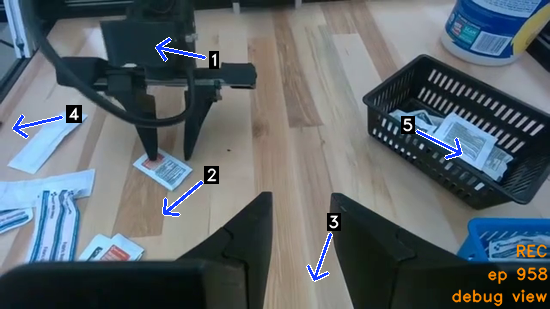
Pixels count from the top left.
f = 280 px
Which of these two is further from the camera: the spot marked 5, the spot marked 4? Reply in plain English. Comparing how far the spot marked 5 and the spot marked 4 are from the camera, the farther is the spot marked 4.
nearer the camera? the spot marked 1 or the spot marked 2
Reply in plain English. Of the spot marked 1 and the spot marked 2, nearest the camera position is the spot marked 1.
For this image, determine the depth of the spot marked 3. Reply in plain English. The camera is separated from the spot marked 3 by 0.225 m.
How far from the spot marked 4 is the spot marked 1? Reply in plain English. The vector from the spot marked 1 to the spot marked 4 has a length of 0.249 m.
